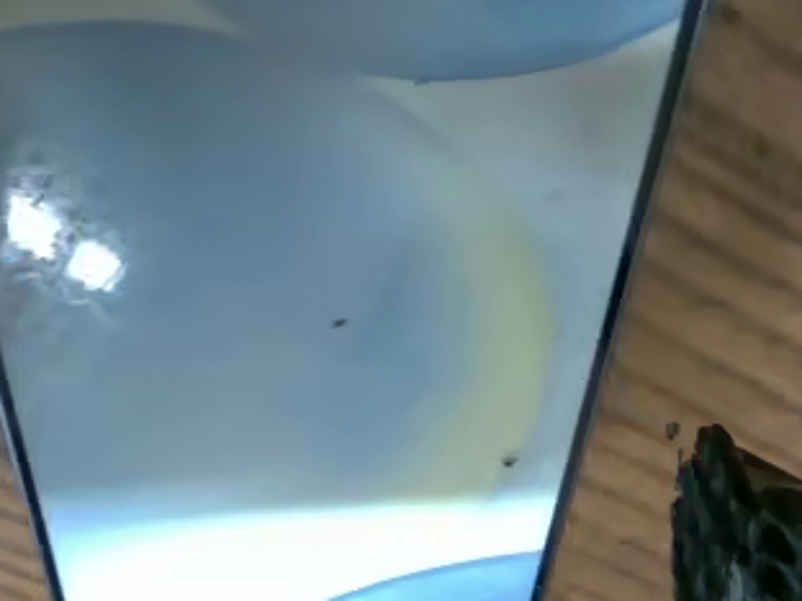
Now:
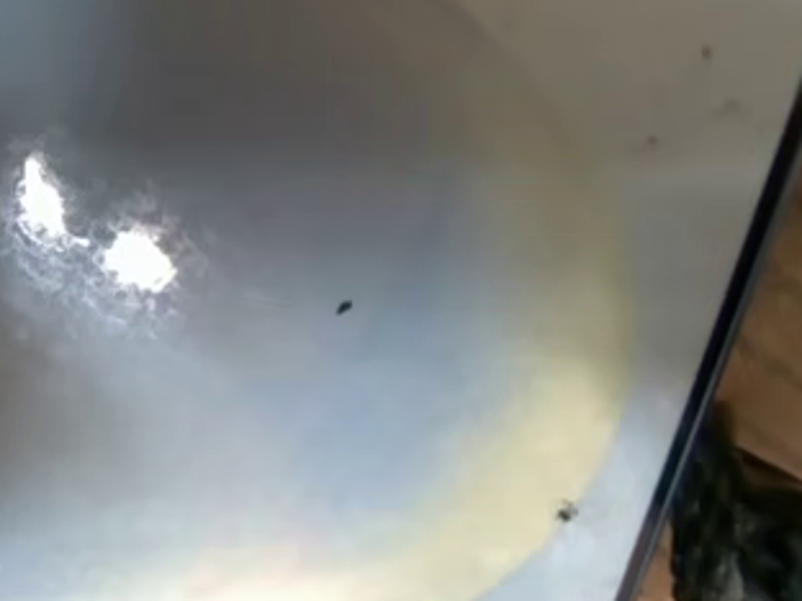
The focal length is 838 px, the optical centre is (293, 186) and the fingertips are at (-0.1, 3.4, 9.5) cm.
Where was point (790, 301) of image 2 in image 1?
[665, 286]
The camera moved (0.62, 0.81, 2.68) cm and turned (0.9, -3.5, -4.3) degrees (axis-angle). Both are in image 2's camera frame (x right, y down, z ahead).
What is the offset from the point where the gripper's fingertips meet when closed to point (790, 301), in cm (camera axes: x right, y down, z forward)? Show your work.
In image 1: (665, 286)
Lens distortion: small
With the camera's turn undone = (665, 286) rotated by (-0.9, 3.5, 4.3) degrees = (720, 333)
Parallax in x = 720 − 790 = -70 px
Pixels from centre = 720 − 293 = 427 px
Depth = (focal length × move right − pixels from centre × move ahead) ÷ parallax = (838 × 0.62 − 427 × 2.68) ÷ (-70) = (519.56 − 1144.36) ÷ (-70) = -624.8 ÷ (-70) = 8.9 cm
Right of the camera = (x − centre x) × depth ÷ focal length = (790 − 293) × 8.9 ÷ 838 = 5.3 cm
Down from the camera = (y − centre y) × depth ÷ focal length = (301 − 186) × 8.9 ÷ 838 = 1.2 cm
From the fingertips = (right, down, depth) − fingertips = (5.3, 1.2, 8.9) − (-0.1, 3.4, 9.5) = (5.4, -2.2, -0.6) cm
Would closing now pinch that exact spot? no
